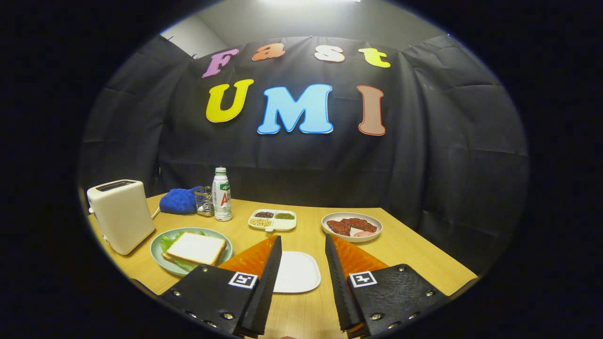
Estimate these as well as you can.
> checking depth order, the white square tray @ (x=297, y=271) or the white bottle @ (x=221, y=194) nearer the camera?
the white square tray
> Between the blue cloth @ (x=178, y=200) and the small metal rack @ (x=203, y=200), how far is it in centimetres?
approx. 11.7 cm
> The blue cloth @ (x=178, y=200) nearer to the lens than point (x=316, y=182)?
yes
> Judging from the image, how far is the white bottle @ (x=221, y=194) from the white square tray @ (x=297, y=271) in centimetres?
approx. 35.8 cm
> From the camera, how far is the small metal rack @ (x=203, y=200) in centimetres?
approx. 46.5 cm
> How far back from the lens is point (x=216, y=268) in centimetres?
approx. 6.7 cm
